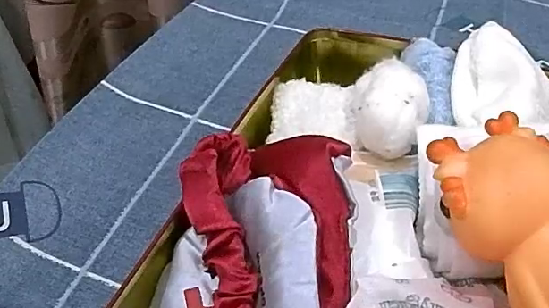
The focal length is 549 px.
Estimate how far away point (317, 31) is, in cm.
31.8
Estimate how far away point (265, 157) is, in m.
0.22
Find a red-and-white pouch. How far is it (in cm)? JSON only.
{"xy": [268, 275], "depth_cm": 18.5}
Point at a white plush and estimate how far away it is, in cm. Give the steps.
Position in the image: (389, 106)
Endpoints: (350, 108), (429, 108)
Size in pixels = 429 - 350 = 79 px
Actual size: about 3.7 cm
Depth = focal length * actual size / size in pixels = 549 * 3.7 / 79 = 25.7 cm
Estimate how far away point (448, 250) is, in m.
0.20
